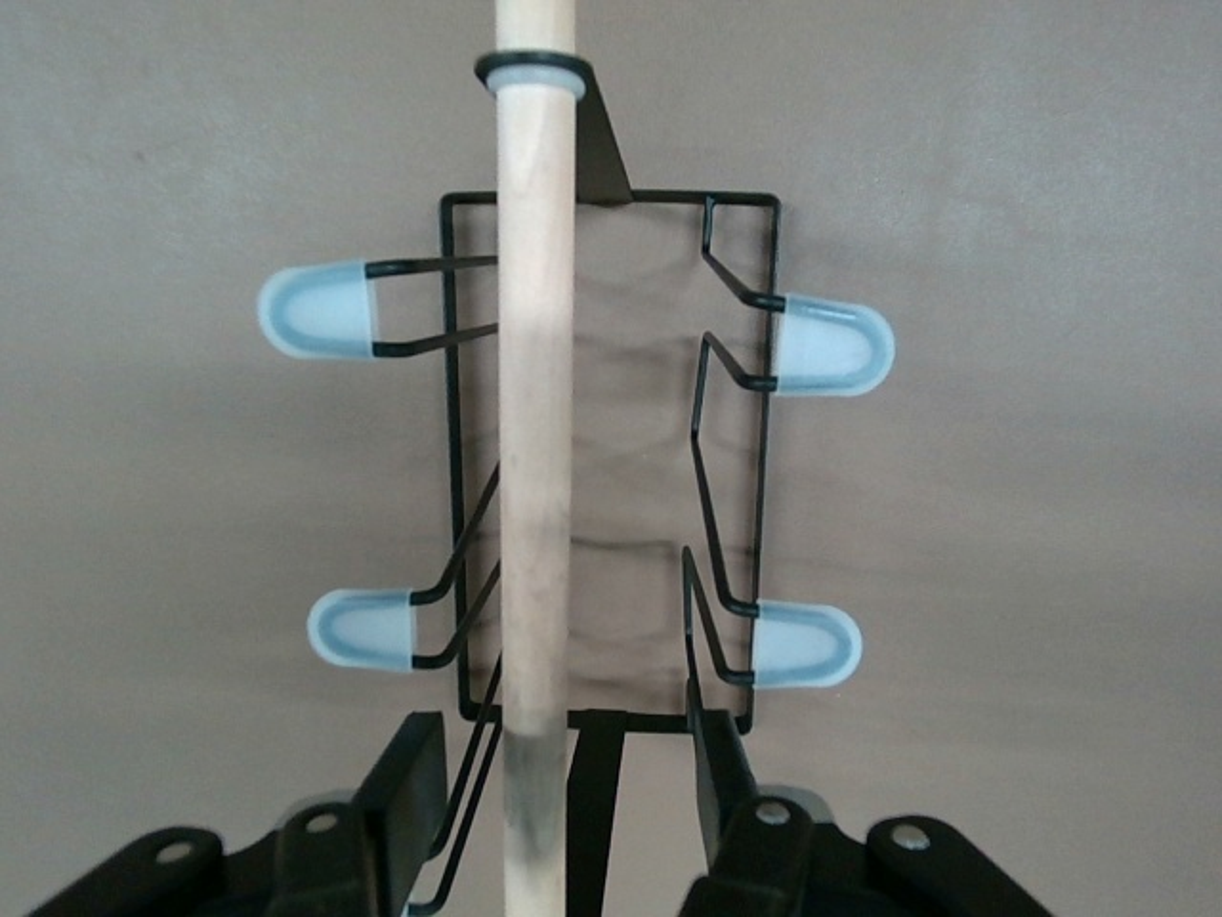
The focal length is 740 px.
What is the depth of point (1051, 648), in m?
0.318
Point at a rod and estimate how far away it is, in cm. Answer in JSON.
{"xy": [537, 115], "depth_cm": 12.0}
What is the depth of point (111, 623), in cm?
34.8
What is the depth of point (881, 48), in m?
0.269
